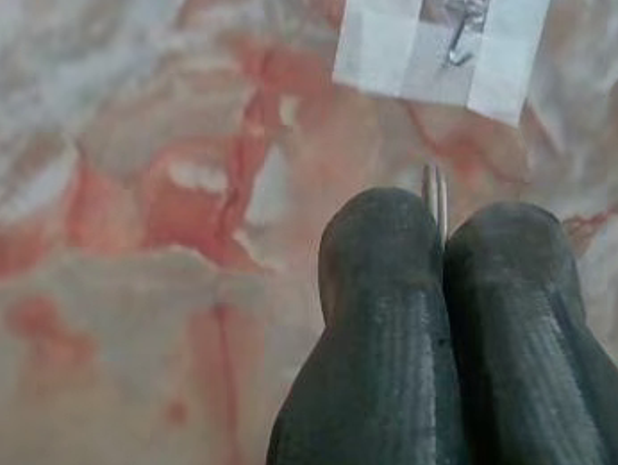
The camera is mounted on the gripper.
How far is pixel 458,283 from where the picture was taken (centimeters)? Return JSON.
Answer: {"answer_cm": 8.2}
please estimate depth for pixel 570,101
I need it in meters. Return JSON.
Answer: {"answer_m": 0.349}
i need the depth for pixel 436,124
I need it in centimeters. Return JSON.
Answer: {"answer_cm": 32.8}
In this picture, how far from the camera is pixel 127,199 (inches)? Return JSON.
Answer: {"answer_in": 11.6}
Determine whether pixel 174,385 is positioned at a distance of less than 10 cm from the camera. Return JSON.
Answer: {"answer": false}
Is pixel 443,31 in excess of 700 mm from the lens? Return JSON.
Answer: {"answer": false}
